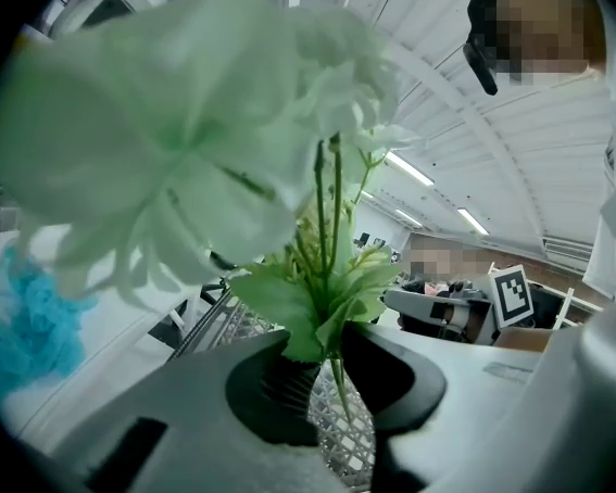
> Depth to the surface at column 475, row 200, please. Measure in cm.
231.5 cm
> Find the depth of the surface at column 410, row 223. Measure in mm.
4017 mm
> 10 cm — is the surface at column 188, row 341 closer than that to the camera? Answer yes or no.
no
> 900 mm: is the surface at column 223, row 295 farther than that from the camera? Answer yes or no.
no
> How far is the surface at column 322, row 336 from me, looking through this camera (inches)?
3.5 in
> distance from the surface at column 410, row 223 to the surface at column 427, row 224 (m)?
0.504 m
